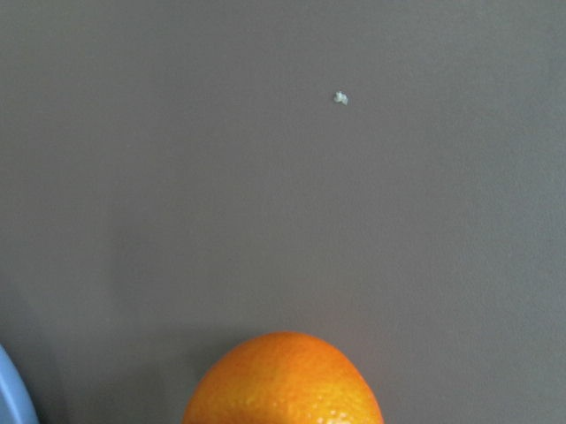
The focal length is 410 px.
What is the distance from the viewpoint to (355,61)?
0.601 ft

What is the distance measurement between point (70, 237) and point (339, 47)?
156 mm

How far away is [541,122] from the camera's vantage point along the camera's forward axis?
17.4cm

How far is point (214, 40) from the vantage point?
191 mm

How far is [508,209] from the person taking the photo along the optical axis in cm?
17.5

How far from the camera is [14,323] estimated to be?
201mm

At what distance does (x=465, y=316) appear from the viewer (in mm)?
177

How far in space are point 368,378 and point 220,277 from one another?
3.15 inches

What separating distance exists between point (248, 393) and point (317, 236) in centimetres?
7.4

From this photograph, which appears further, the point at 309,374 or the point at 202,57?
the point at 202,57

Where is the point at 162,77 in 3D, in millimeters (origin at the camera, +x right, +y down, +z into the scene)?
(-58, -63, 194)

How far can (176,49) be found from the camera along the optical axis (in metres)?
0.193

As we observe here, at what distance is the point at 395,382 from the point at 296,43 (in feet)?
0.518

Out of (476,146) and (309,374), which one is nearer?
(309,374)

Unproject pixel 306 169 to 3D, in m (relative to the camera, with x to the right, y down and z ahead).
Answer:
(0.010, -0.019, 0.186)

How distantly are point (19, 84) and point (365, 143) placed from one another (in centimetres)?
17.2

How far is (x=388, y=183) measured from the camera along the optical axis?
0.594 feet

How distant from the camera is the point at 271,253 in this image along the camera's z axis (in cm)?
18.7

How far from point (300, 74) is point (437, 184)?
0.078 m

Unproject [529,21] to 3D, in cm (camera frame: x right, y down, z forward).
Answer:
(10.5, -8.1, 17.5)
